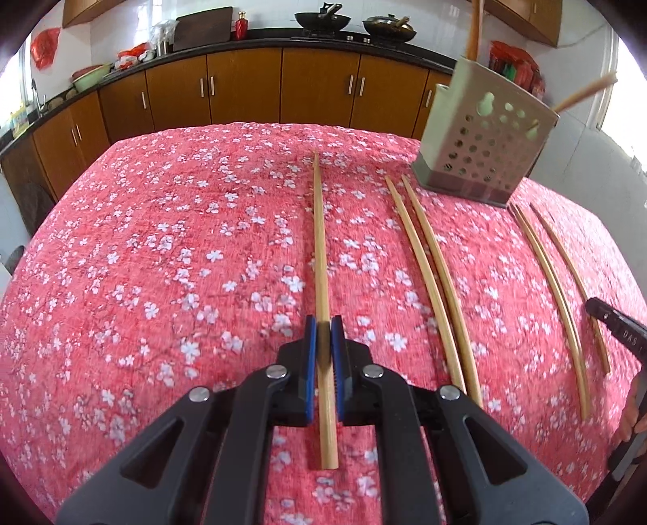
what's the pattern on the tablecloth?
small white flowers
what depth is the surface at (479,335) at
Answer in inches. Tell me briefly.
Close to 5.3 in.
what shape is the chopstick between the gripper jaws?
long, thin and straight
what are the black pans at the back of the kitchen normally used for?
cooking food
